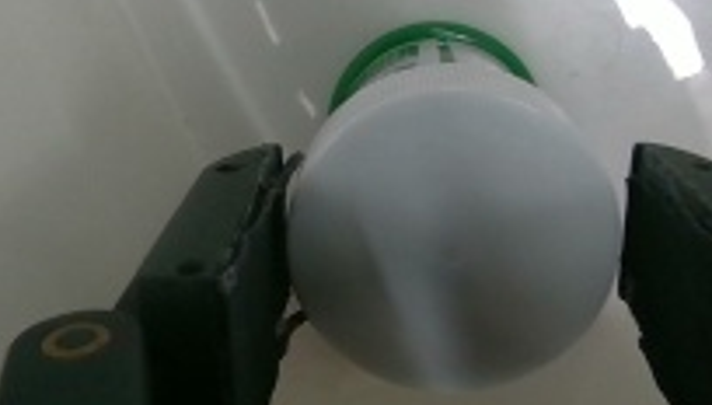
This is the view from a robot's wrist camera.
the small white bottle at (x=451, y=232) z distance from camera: 3 in
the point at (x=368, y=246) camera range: 3 in
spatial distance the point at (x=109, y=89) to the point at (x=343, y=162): 3 in
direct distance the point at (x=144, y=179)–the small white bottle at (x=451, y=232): 3 in
